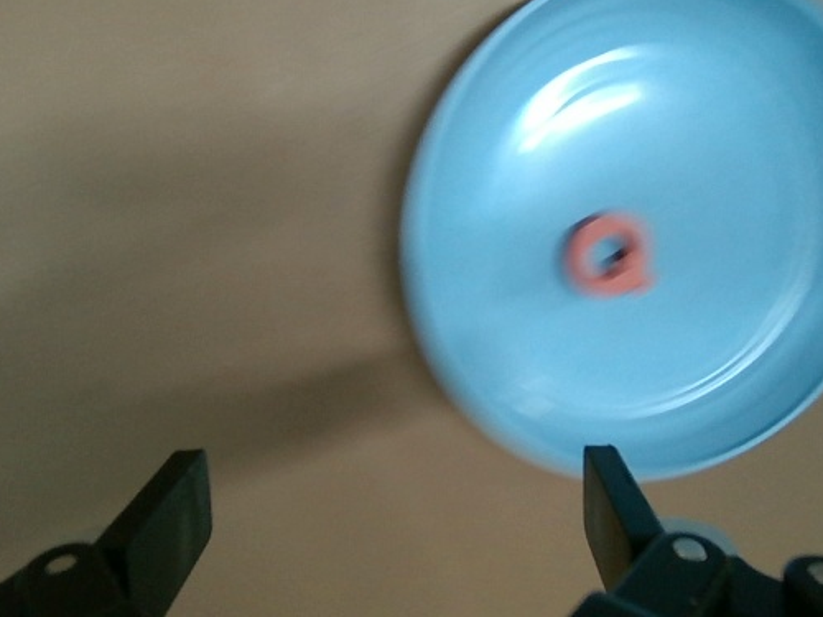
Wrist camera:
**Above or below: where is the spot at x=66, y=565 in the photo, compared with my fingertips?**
below

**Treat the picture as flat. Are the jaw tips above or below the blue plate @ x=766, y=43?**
below

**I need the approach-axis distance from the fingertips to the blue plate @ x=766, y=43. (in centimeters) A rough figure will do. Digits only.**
9

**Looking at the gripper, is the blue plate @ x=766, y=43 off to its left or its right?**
right

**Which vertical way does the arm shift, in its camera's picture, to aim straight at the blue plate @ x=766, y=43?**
up

